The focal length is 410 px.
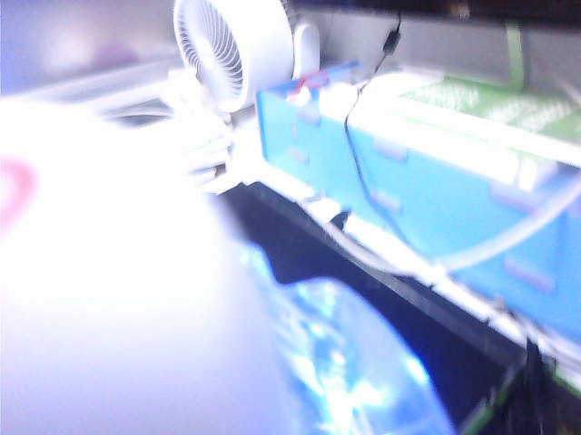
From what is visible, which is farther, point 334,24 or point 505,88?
point 334,24

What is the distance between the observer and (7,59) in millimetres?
686

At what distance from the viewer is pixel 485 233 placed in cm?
36.3

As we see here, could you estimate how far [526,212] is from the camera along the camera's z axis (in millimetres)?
328

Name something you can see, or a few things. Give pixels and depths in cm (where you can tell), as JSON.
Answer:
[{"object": "bottle", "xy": [353, 362]}, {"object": "laptop", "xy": [399, 304], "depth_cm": 35.4}, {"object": "white fan", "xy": [231, 51], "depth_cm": 66.5}]

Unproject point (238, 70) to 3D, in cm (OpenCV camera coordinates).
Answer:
(-9.3, -23.6, 66.9)

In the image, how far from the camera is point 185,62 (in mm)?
739

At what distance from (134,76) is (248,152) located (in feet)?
0.94

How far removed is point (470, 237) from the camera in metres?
0.38

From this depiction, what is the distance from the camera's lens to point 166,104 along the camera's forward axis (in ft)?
2.48

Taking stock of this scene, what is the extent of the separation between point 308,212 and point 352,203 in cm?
5.9

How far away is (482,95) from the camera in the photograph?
1.522 feet

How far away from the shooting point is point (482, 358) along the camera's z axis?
310 millimetres

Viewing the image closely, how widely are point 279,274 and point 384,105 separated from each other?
0.734 ft

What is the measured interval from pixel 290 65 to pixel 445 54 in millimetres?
245

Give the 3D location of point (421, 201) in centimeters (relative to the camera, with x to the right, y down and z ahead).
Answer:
(12.5, -1.4, 40.9)

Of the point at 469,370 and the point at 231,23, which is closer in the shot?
the point at 469,370
